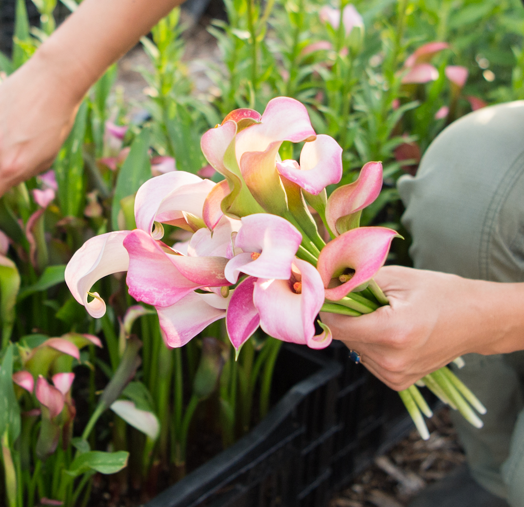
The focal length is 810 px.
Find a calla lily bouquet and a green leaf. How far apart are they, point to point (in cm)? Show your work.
Calla lily bouquet: pixel (255, 243), depth ≈ 58.5 cm
Green leaf: pixel (72, 167), depth ≈ 91.0 cm
Gap across the image ≈ 22.4 cm
Depth gap = 91.0 - 58.5 = 32.5 cm
Total distance = √(gap across the image² + depth gap²) = √(22.4² + 32.5²) = 39.5 cm
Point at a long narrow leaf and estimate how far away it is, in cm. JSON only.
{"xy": [132, 172], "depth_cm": 85.6}
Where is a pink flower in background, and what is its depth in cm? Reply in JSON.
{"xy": [422, 64], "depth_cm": 117.5}
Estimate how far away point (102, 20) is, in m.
0.84
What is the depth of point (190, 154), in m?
0.89
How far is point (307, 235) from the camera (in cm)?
64.0
